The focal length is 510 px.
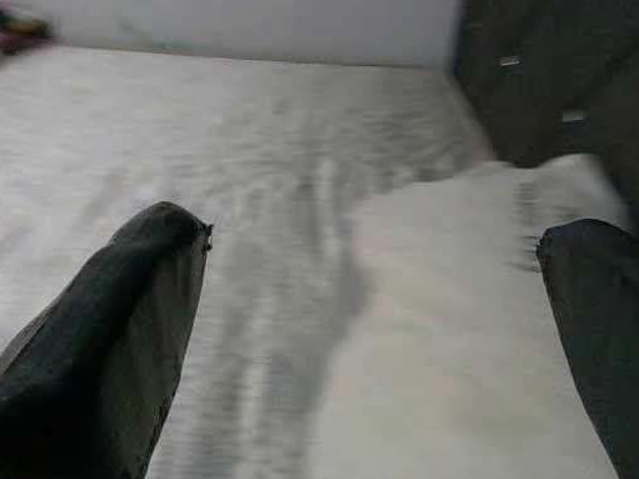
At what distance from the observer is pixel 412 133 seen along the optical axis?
1.017 metres

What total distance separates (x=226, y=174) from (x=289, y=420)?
47.4 cm

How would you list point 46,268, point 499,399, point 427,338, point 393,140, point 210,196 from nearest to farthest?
point 499,399
point 427,338
point 46,268
point 210,196
point 393,140

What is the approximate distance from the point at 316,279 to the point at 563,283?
585 millimetres

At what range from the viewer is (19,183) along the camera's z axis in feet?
2.701

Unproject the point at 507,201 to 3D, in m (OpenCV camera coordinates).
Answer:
(0.193, -0.039, 0.521)

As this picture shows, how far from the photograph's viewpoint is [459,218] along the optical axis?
50.9 centimetres

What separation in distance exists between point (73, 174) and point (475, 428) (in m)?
0.760

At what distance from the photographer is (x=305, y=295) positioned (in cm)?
65.5

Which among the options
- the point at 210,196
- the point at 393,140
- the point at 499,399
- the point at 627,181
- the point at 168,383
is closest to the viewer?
the point at 168,383

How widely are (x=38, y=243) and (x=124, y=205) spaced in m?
0.129

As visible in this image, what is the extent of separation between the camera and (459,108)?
3.684 feet

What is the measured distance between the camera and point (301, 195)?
829 millimetres

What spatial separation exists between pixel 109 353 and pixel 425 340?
35.3cm

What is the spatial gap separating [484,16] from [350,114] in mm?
337

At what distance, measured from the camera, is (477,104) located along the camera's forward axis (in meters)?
1.058

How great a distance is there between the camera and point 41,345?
0.060 meters

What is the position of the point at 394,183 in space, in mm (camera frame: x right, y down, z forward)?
(128, -96, 870)

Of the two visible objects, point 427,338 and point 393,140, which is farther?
point 393,140

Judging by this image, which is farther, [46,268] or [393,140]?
[393,140]

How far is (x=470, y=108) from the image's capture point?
109.5 cm

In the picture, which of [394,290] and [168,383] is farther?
[394,290]

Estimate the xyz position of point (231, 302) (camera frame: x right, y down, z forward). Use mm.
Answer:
(-107, 76, 639)
